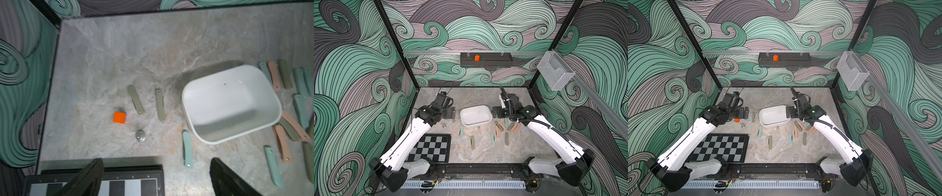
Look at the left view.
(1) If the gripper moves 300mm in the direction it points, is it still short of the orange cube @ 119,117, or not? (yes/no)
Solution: No.
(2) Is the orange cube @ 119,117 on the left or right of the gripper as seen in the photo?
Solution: left
